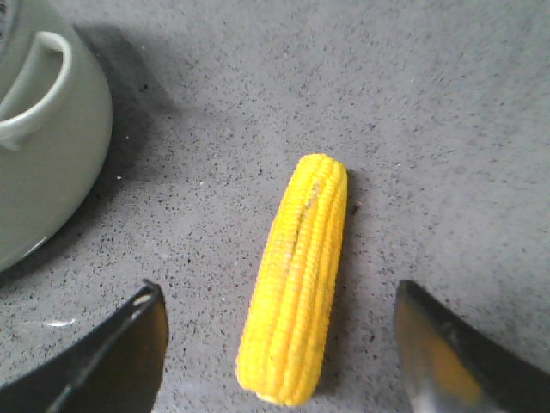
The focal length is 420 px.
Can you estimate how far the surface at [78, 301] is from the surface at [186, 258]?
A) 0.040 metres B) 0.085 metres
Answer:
B
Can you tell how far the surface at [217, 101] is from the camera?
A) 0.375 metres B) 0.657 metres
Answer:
A
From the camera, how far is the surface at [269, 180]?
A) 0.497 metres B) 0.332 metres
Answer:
B
